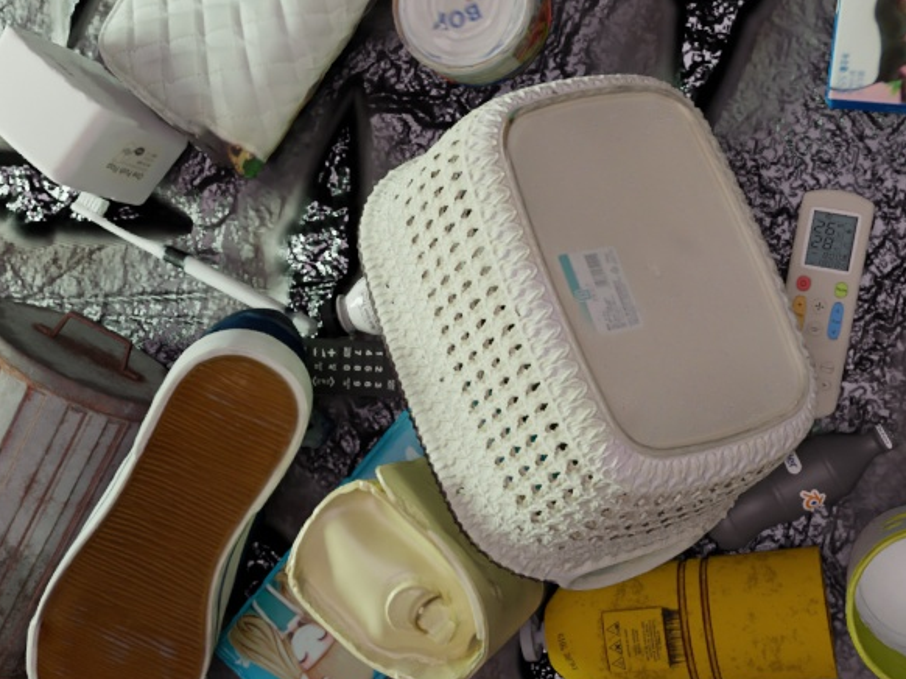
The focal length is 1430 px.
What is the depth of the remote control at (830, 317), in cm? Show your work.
Edge pixels: (858, 195), (816, 419)
Actual size across the view ≈ 12.5 cm
Size in pixels = √((858 − 816)² + (419 − 195)²) = 228 px
Depth = focal length × actual size ÷ size in pixels = 1430 × 12.5 ÷ 228 = 78.4 cm
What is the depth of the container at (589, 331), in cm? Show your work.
Edge pixels: (501, 95), (683, 552)
Actual size across the view ≈ 24.7 cm
Size in pixels = √((683 − 501)² + (552 − 95)²) = 492 px
Depth = focal length × actual size ÷ size in pixels = 1430 × 24.7 ÷ 492 = 71.8 cm
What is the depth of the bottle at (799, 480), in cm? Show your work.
Edge pixels: (730, 550), (875, 424)
Actual size across the view ≈ 10.4 cm
Size in pixels = √((875 − 730)² + (550 − 424)²) = 192 px
Depth = focal length × actual size ÷ size in pixels = 1430 × 10.4 ÷ 192 = 77.5 cm
